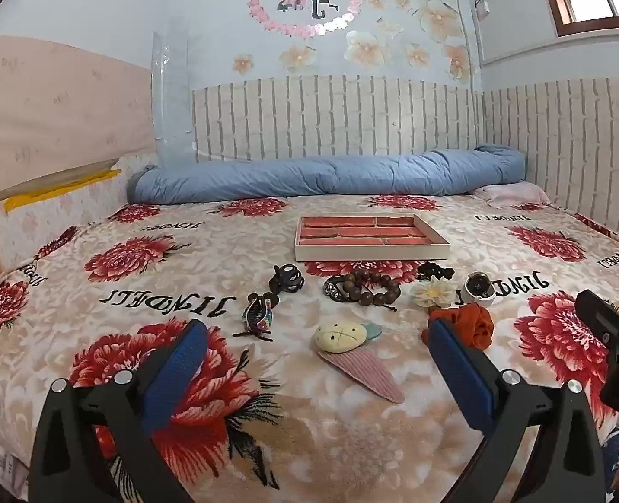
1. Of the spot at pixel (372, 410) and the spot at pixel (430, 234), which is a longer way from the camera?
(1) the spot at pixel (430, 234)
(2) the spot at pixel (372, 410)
(1)
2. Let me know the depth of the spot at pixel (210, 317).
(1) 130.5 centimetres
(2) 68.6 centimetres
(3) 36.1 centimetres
(3)
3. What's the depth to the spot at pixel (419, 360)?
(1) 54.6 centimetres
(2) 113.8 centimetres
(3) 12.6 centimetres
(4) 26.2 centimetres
(4)
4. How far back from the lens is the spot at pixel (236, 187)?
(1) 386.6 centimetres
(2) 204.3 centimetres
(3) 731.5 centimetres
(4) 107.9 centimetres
(4)
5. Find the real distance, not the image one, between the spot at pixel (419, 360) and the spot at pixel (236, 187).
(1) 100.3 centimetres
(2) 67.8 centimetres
(1)
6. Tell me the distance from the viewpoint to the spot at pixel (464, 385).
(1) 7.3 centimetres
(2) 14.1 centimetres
(1)
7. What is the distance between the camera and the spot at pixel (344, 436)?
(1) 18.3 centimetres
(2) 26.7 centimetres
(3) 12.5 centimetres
(1)
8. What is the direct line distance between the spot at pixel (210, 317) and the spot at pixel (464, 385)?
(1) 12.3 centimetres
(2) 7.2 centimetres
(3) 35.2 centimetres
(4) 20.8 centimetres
(3)
